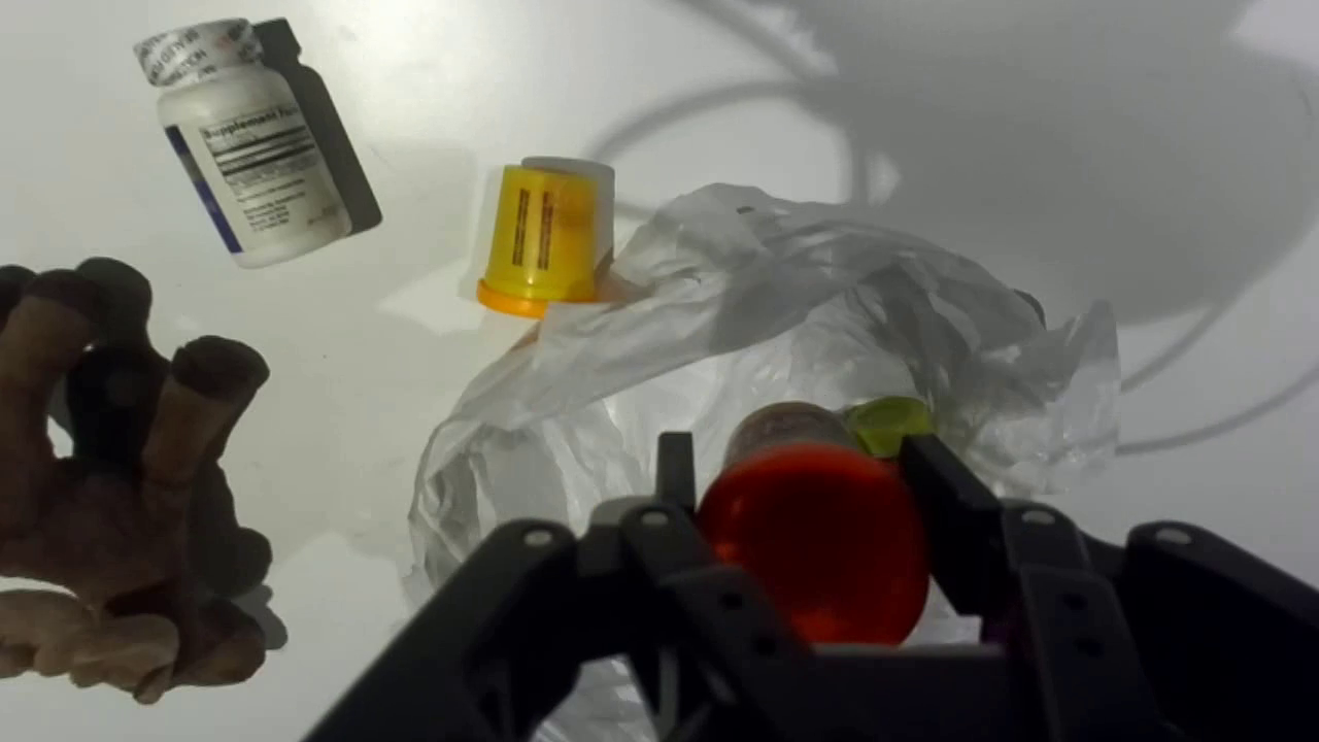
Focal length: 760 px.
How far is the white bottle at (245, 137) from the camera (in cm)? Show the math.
Physical size ≈ 4.4 cm
Opposite edges: (185, 166), (300, 112)
Size in pixels = √((300 - 185)² + (166 - 112)²) = 127 px
Distance from the camera = focal length × physical size / size in pixels = 760 × 4.4 / 127 = 26.3 cm
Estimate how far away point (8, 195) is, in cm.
31.6
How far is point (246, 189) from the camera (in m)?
0.274
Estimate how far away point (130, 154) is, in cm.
31.1
